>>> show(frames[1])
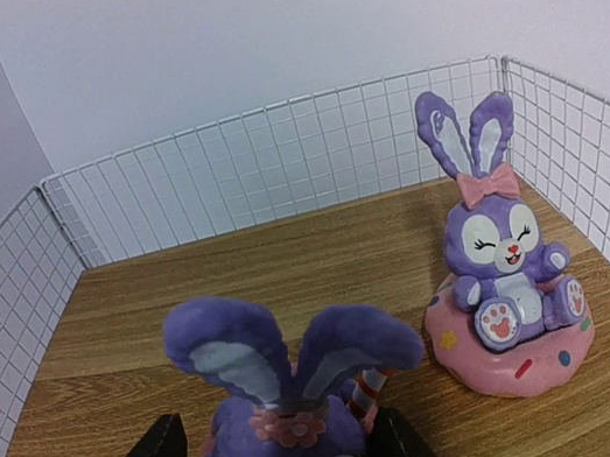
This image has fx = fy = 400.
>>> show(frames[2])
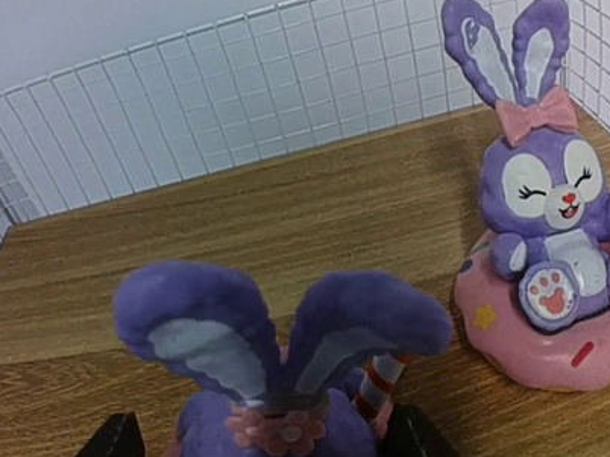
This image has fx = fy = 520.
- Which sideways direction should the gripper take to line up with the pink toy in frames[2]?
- right
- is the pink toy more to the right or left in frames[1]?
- right
